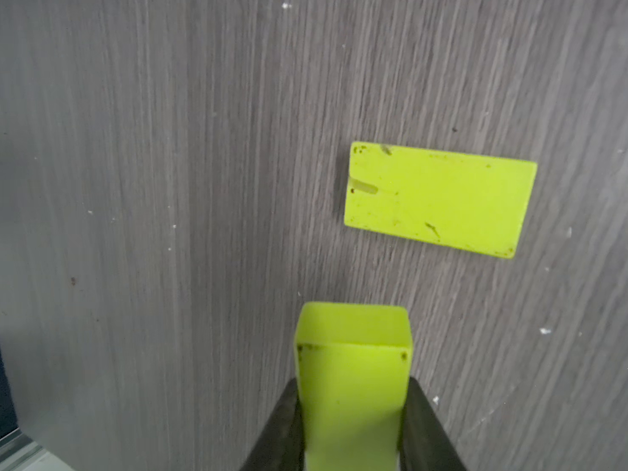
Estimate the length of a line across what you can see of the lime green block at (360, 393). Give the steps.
Physical span ~ 2.9 cm
Opposite edges: (298, 390), (406, 396)
Apparent span = sqrt((406 - 298)**2 + (396 - 390)**2) = 108 px
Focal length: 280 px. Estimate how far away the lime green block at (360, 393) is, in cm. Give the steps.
Depth = focal length * physical span / apparent span = 280 * 2.9 / 108 = 7.5 cm
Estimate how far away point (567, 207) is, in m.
0.098
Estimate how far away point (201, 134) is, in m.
0.143
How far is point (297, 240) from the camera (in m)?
0.138
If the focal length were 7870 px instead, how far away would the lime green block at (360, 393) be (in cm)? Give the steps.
Depth = focal length * physical span / apparent span = 7870 * 2.9 / 108 = 211.3 cm
